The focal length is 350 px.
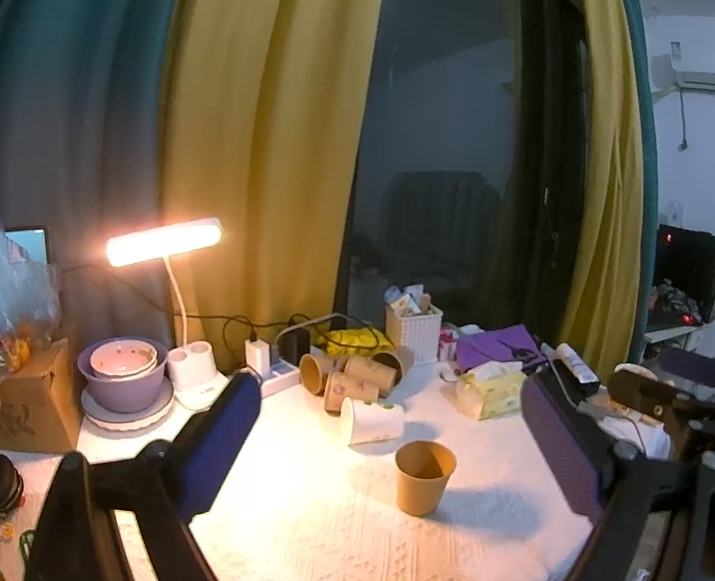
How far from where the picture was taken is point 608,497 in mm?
56

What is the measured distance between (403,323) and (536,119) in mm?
1015

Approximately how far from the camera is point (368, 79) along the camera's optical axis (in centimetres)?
52.8

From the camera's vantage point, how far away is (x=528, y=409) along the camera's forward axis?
0.331 feet

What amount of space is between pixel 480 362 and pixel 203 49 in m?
0.776

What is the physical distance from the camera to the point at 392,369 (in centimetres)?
61.1

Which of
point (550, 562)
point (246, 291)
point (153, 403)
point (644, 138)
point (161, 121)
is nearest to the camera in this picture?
point (550, 562)

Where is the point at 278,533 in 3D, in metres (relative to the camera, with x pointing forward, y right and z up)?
(0.308, -0.094, -0.269)

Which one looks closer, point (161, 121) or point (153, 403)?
point (161, 121)

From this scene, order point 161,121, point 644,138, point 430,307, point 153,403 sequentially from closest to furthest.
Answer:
point 161,121, point 153,403, point 430,307, point 644,138

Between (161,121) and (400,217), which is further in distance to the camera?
(400,217)

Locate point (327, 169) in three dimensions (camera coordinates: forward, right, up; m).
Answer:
(0.580, -0.055, 0.212)

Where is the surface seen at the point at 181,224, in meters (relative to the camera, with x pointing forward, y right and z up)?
(0.379, -0.218, 0.079)

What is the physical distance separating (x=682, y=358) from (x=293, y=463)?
457mm

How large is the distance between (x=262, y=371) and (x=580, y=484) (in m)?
0.588

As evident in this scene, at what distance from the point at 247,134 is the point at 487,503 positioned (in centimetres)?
67.6

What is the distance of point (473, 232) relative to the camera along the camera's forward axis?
1.143 metres

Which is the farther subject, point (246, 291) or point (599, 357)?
point (599, 357)

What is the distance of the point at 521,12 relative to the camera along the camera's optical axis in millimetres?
989

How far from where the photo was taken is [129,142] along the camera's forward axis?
0.405 meters

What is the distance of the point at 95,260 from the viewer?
475 mm

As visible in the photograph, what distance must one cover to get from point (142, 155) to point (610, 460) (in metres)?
0.581

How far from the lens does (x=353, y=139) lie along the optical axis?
0.573 m
